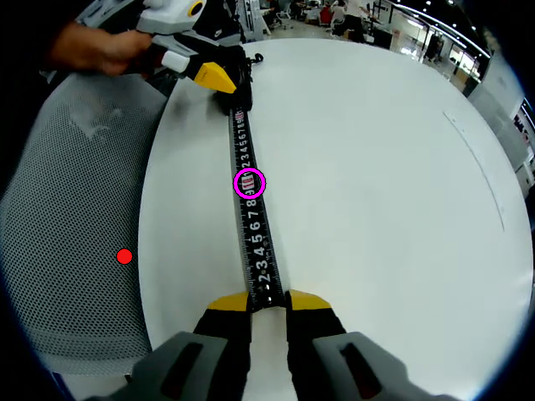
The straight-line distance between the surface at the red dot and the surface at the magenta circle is 16 cm.
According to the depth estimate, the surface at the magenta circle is 15 cm from the camera.
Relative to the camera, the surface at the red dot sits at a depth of 15 cm.
